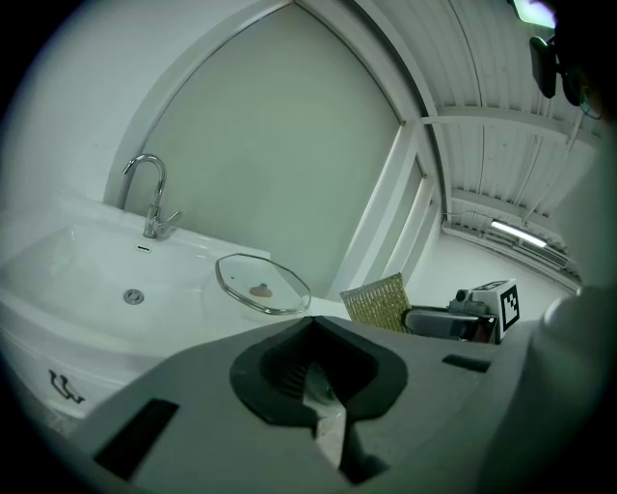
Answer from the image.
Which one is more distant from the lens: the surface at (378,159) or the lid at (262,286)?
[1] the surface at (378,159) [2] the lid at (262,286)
1
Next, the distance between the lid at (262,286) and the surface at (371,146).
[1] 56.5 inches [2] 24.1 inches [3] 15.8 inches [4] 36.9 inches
1
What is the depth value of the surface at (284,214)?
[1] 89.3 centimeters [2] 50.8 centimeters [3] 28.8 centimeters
1
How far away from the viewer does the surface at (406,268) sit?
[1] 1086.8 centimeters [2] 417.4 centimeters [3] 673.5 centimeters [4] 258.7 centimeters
4
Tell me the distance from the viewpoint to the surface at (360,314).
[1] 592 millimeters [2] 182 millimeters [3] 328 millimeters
2
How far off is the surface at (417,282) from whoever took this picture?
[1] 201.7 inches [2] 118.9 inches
2
